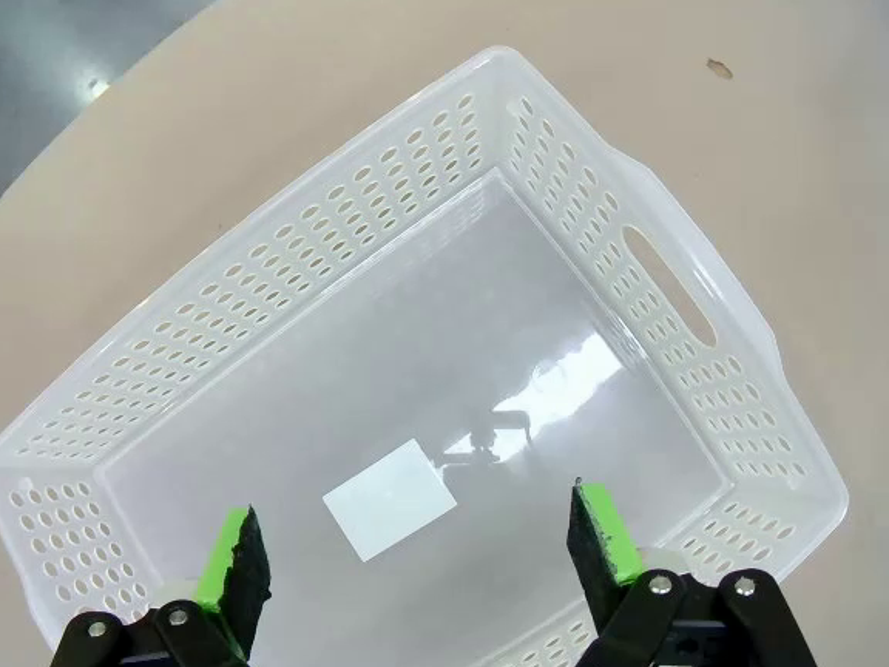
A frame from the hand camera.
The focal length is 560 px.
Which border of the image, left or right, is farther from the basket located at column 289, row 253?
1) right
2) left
1
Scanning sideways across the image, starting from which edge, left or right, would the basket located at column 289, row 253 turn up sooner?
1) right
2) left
2
